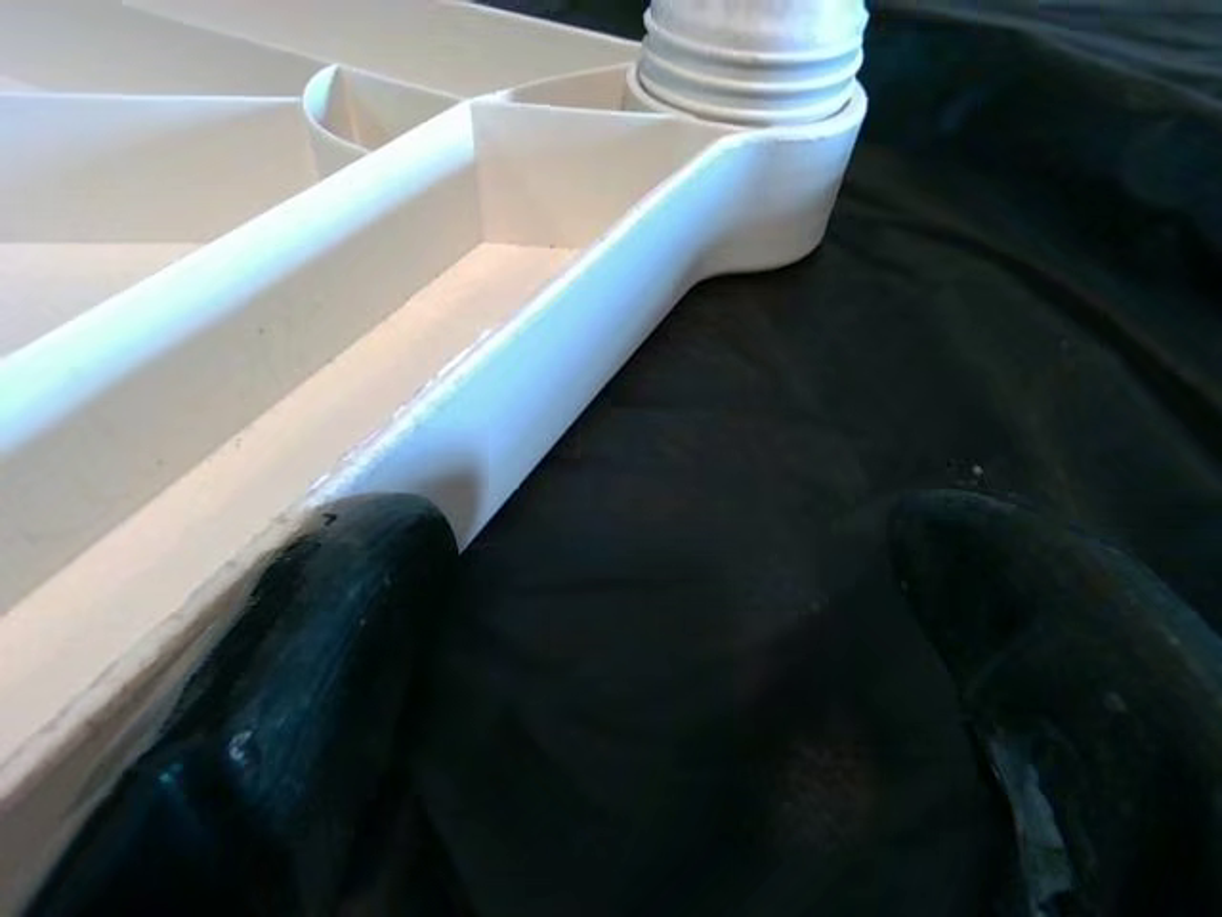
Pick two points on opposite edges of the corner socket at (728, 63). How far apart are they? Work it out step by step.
True size ~ 4.7 cm
Endpoints: (638, 63), (860, 63)
Size in pixels = 860 - 638 = 222 px
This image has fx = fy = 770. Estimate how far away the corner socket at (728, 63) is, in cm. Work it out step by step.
Depth = focal length * true size / size in pixels = 770 * 4.7 / 222 = 16.3 cm
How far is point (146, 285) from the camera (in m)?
0.111
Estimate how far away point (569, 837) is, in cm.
8.8
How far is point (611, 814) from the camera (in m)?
0.090
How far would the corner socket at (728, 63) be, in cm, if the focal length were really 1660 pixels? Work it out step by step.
Depth = focal length * true size / size in pixels = 1660 * 4.7 / 222 = 35.1 cm
